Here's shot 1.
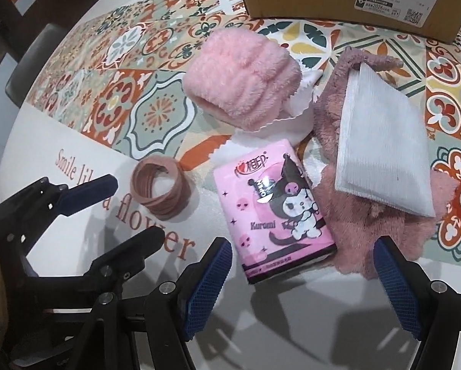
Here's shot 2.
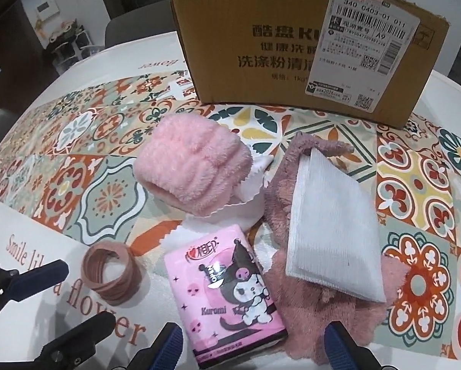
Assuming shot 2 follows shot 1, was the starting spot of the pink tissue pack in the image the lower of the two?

No

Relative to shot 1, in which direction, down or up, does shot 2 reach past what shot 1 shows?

Up

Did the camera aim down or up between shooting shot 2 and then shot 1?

Down

